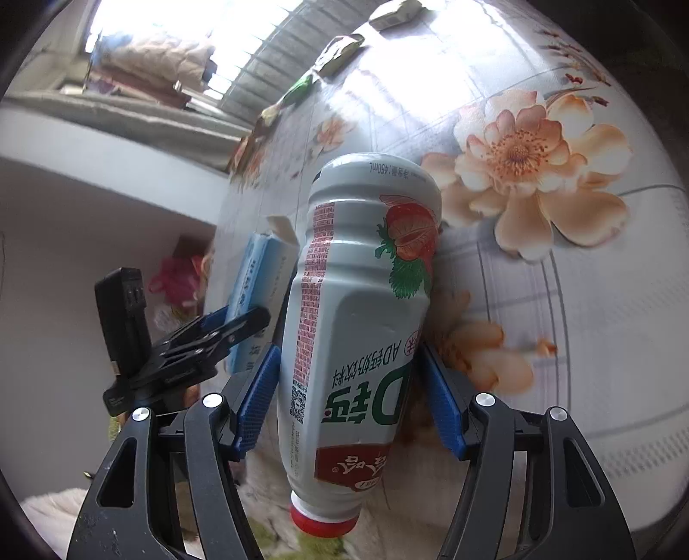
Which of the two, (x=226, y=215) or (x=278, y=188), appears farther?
(x=226, y=215)

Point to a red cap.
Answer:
(323,521)

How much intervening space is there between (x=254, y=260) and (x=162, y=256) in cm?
128.0

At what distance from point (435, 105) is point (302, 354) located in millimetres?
188

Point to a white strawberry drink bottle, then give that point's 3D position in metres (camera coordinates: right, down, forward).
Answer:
[357,328], at (0.002, 0.015, 0.090)

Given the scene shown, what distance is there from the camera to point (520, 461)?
78mm

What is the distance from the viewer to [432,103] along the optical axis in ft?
0.524

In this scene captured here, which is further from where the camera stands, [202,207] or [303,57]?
[303,57]

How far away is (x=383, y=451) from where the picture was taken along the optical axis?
95 mm

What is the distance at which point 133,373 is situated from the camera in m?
0.157

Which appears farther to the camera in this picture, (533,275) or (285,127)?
(285,127)

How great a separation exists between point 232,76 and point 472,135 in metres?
2.274

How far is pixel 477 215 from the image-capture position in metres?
0.122

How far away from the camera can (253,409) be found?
80mm

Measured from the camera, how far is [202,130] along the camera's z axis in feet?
3.289

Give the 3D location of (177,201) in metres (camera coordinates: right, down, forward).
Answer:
(-0.766, -0.358, 0.933)

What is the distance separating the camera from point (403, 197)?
9.4 cm

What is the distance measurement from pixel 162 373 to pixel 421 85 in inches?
12.57

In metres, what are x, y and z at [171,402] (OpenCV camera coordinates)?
(-0.162, 0.107, 0.179)
